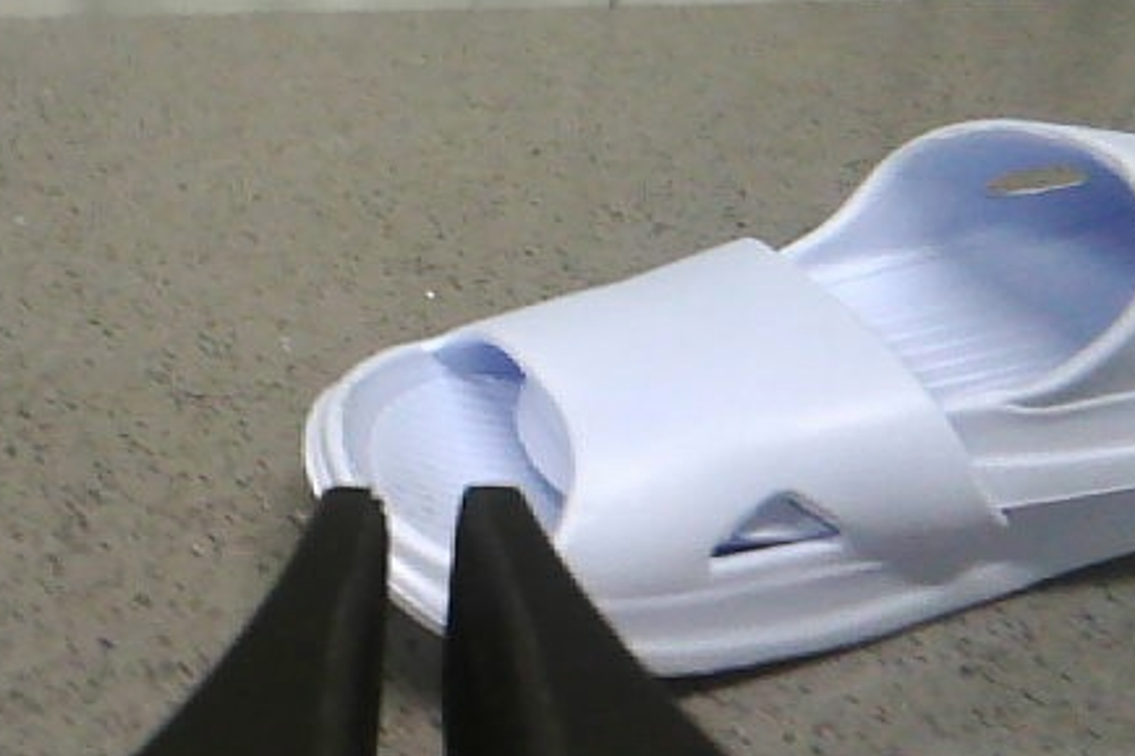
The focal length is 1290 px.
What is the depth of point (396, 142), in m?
0.489
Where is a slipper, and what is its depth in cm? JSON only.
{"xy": [830, 440], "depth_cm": 26.0}
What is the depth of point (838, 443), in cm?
26.0
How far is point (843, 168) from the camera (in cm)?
49.5
